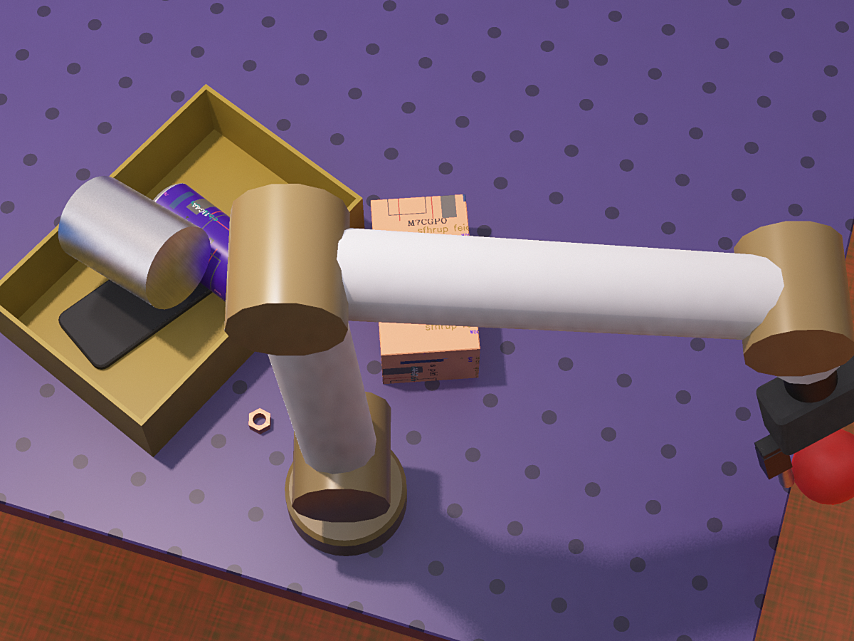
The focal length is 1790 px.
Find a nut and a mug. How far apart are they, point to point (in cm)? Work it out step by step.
Nut: pixel (257, 415), depth: about 165.8 cm
Mug: pixel (134, 241), depth: about 158.7 cm
Gap across the image: about 18.8 cm
Depth gap = 165.8 - 158.7 = 7.1 cm
Total distance = sqrt(gap across the image^2 + depth gap^2) = sqrt(18.8^2 + 7.1^2) = 20.1 cm
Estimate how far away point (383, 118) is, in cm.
180.7
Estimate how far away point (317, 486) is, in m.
1.480
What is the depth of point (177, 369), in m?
1.681
